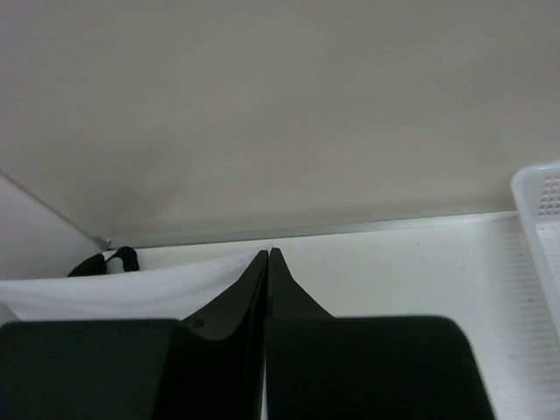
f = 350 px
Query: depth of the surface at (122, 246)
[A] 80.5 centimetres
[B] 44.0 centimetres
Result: A
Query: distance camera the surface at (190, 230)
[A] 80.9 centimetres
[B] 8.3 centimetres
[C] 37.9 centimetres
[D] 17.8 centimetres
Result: A
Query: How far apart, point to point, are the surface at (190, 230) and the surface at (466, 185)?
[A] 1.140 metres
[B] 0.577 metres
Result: B
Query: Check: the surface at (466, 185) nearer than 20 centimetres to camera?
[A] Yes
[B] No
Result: B
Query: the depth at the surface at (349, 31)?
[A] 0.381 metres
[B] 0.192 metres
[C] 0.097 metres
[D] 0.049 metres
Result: A
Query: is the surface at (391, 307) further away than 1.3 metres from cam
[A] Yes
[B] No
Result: B
